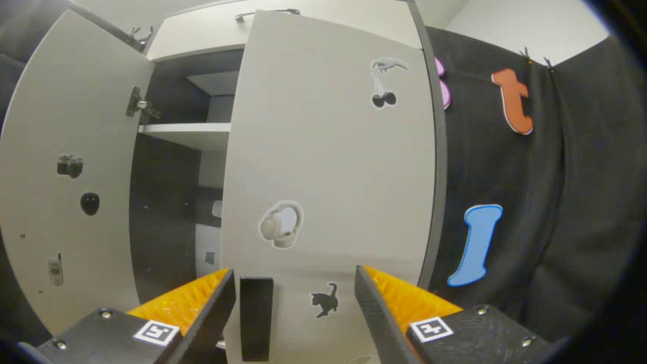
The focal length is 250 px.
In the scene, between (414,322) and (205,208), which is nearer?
(414,322)

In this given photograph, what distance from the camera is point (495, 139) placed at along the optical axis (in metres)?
0.60

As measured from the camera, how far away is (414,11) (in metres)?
0.31

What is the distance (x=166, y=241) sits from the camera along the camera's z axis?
45.6cm

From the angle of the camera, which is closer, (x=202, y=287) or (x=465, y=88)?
(x=202, y=287)

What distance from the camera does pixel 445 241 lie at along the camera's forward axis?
2.087 ft

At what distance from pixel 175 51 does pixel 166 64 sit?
43 millimetres

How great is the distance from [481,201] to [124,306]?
0.93m

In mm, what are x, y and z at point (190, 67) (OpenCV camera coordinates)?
(-250, -253, 364)

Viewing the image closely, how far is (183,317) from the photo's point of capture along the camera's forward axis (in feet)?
0.26

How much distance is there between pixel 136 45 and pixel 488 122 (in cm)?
134.6

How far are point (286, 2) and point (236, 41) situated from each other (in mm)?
131

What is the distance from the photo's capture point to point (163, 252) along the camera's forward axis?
44.7 centimetres

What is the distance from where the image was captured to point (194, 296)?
0.10m

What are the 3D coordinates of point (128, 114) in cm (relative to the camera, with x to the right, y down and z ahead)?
(-32.9, -13.0, 29.6)

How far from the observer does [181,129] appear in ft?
1.13

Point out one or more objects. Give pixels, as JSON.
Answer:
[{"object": "cat", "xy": [324, 302]}]

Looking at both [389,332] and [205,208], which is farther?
[205,208]
